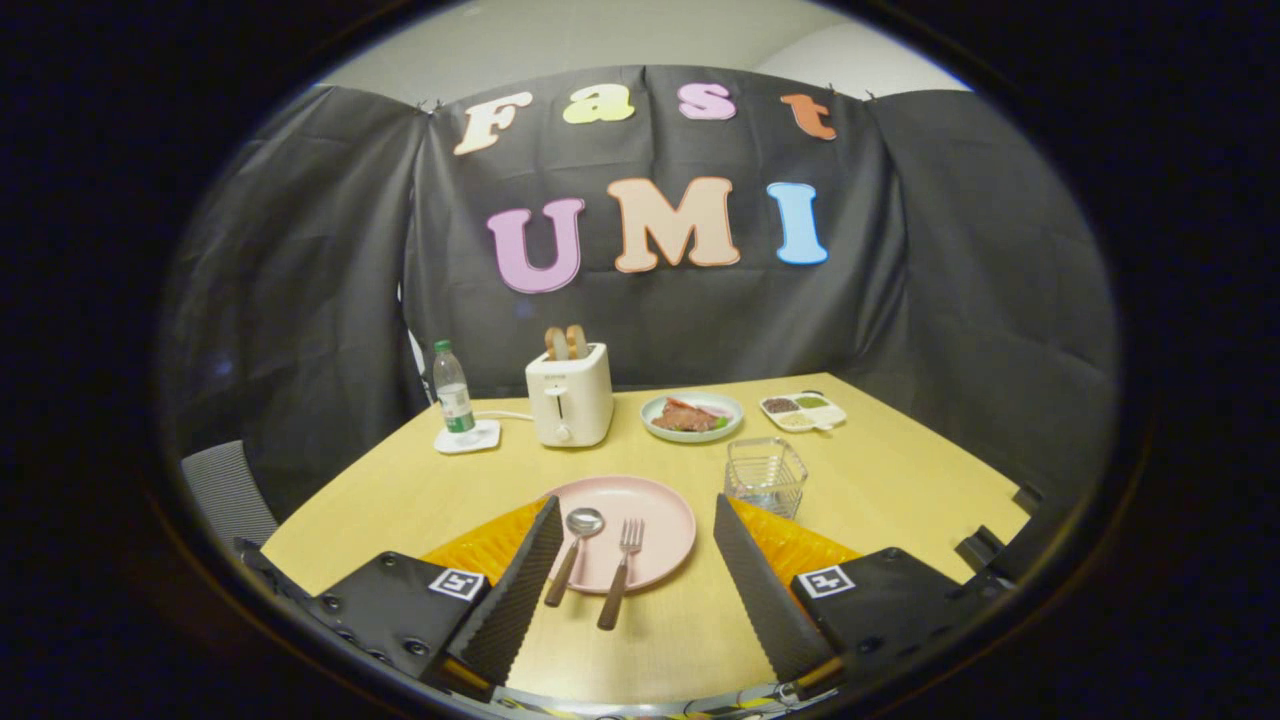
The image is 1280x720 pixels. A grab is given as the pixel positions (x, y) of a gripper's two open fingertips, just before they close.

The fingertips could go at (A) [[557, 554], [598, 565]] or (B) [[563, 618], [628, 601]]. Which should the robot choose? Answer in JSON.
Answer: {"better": "A", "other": "finger_hits_object"}

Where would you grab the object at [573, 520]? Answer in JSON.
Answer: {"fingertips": [[555, 558], [596, 557]]}

